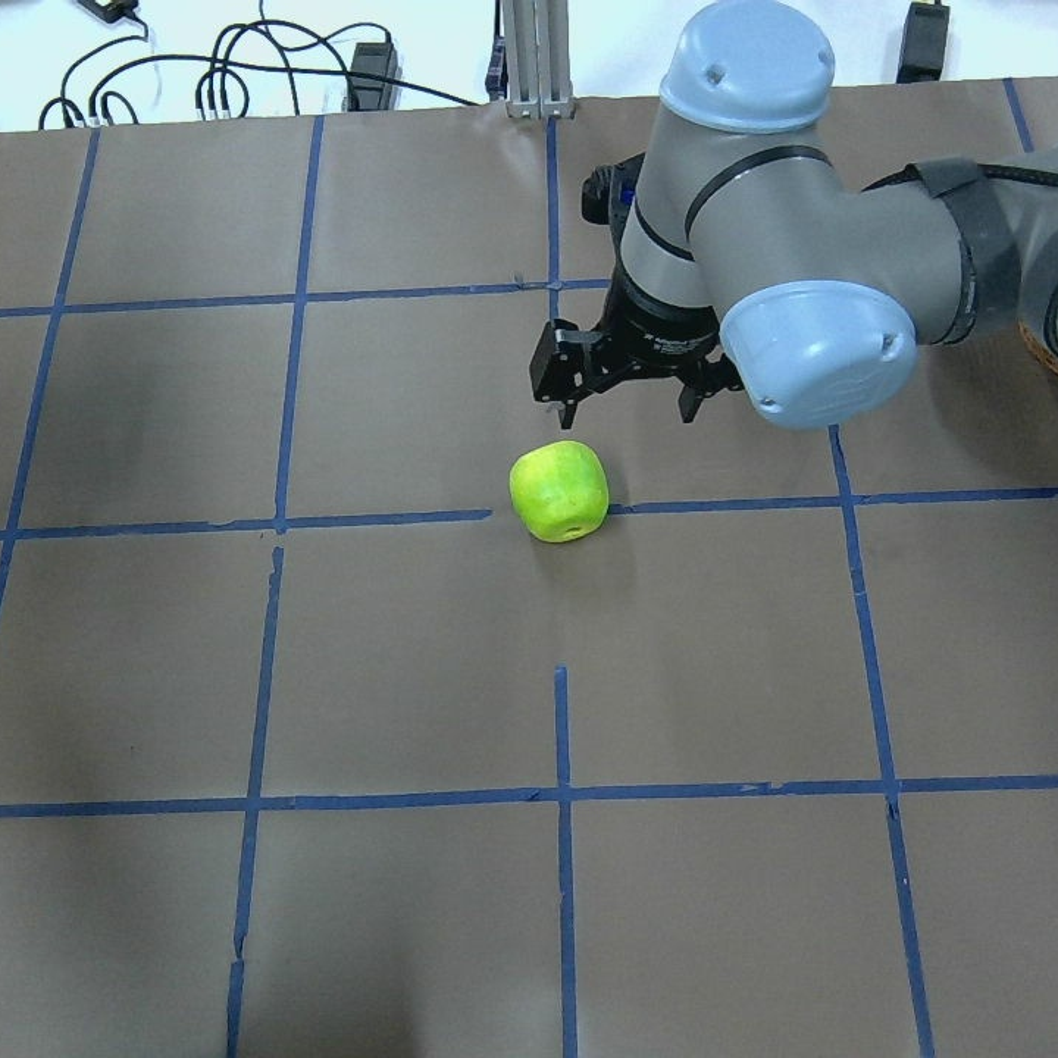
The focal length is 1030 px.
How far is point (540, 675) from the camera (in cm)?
82.7
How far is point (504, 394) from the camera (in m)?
0.938
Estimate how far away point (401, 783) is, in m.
0.795
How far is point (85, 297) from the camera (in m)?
1.004
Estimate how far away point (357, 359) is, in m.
0.957
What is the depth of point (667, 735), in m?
0.800
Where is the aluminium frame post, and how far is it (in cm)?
(535, 33), 97.5 cm
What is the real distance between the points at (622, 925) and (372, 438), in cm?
46.0
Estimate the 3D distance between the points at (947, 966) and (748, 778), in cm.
18.4
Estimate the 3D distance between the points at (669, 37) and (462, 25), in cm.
25.0
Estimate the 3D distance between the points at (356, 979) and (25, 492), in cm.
51.7
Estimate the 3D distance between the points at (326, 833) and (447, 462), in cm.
32.9
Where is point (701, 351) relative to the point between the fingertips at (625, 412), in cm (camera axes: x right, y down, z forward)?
3.7, -2.3, -12.3
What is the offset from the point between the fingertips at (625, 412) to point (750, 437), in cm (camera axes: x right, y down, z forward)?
12.2, 0.6, 14.3
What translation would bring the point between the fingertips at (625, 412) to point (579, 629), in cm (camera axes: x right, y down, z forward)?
-3.0, 16.9, 7.9
